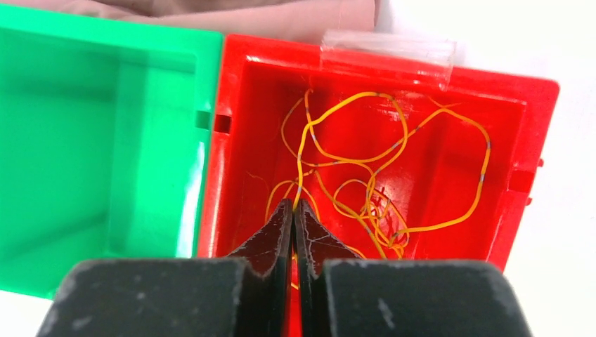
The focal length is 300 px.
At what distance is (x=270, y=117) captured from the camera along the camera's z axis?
162 mm

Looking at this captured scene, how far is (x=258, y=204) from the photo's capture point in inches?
6.93

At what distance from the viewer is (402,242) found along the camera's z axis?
18.8 centimetres

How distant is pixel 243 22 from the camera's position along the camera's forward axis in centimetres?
15.5

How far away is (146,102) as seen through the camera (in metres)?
0.209

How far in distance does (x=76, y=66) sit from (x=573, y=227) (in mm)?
301

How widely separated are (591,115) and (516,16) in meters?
0.068

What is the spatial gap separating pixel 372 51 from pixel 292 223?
68 millimetres

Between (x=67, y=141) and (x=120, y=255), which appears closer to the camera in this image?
(x=67, y=141)

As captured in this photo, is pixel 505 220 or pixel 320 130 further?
pixel 320 130

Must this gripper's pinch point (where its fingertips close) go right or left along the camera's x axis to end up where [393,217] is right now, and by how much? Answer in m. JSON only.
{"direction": "right", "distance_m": 0.061}

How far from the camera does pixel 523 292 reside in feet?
0.601

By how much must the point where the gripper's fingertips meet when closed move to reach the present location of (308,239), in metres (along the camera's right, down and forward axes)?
(0.005, 0.004, -0.057)

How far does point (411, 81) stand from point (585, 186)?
143 millimetres

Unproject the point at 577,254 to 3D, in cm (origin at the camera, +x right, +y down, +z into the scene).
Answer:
(16.3, 4.9, 17.5)

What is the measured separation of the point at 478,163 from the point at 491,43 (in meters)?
0.086

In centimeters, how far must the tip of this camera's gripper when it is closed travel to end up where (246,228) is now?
3.0

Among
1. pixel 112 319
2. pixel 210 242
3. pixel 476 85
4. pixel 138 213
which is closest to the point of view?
pixel 112 319

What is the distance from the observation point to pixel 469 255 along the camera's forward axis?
0.122 metres

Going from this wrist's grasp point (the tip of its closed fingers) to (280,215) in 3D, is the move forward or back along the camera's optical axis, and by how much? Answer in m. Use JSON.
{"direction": "back", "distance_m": 0.033}

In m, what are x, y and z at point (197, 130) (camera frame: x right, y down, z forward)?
(-0.041, -0.016, 0.124)

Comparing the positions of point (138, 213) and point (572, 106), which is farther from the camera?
point (138, 213)

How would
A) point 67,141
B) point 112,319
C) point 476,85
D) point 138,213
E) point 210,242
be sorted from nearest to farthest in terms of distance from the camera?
point 112,319 < point 476,85 < point 210,242 < point 67,141 < point 138,213

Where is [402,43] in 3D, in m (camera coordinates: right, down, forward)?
(0.038, -0.045, 0.107)

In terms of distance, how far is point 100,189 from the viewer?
214mm

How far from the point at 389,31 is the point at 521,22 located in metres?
0.070

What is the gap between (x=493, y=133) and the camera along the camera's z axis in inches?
4.59
